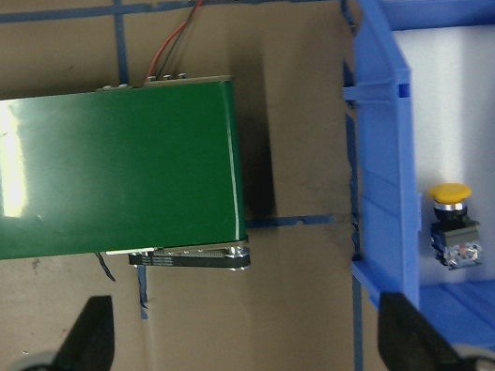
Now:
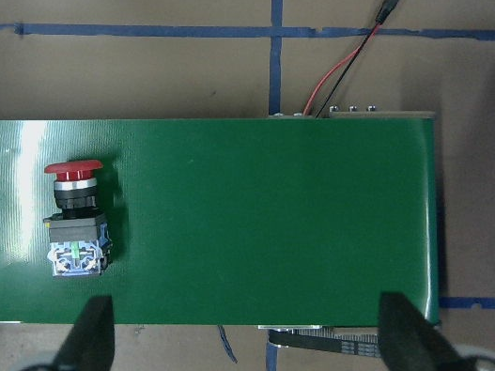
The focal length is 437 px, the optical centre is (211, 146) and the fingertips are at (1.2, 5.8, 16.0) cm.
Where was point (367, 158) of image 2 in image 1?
[179, 117]
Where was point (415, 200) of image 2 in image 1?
[221, 148]
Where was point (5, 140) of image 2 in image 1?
out of view
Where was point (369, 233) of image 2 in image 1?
[186, 176]
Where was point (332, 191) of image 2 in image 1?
[151, 146]
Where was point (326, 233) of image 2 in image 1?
[150, 179]
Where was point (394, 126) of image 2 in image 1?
[198, 90]
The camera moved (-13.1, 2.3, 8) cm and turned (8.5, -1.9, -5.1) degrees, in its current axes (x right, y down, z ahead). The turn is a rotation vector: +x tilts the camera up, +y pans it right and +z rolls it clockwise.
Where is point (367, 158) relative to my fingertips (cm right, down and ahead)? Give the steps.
Same point in image 1: (179, 117)
Lens distortion: small
With the camera's turn undone = (179, 117) rotated by (-8.5, 1.9, 5.1) degrees = (193, 180)
Disparity in x = 193 − 367 = -174 px
Pixels from centre = 193 − 211 = -18 px
Depth = (focal length × move right − pixels from centre × move ahead) / disparity = (437 × (-13.1) − (-18) × 8) / (-174) = (-5724.7 − (-144)) / (-174) = -5580.7 / (-174) = 32.1 cm
Right of the camera = (x − centre x) × depth / focal length = (367 − 211) × 32.1 / 437 = 11.5 cm
Down from the camera = (y − centre y) × depth / focal length = (158 − 146) × 32.1 / 437 = 0.9 cm
Offset = (right, down, depth) − fingertips = (11.5, 0.9, 32.1) − (1.2, 5.8, 16.0) = (10.3, -4.9, 16.1) cm
Between the fingers? no
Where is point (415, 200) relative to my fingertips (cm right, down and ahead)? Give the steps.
Same point in image 1: (221, 148)
Lens distortion: small
With the camera's turn undone = (221, 148) rotated by (-8.5, 1.9, 5.1) degrees = (233, 215)
Disparity in x = 233 − 415 = -182 px
Pixels from centre = 233 − 211 = 22 px
Depth = (focal length × move right − pixels from centre × move ahead) / disparity = (437 × (-13.1) − 22 × 8) / (-182) = (-5724.7 − 176) / (-182) = -5900.7 / (-182) = 32.4 cm
Right of the camera = (x − centre x) × depth / focal length = (415 − 211) × 32.4 / 437 = 15.1 cm
Down from the camera = (y − centre y) × depth / focal length = (200 − 146) × 32.4 / 437 = 4.0 cm
Offset = (right, down, depth) − fingertips = (15.1, 4.0, 32.4) − (1.2, 5.8, 16.0) = (13.9, -1.8, 16.4) cm
Between the fingers? no
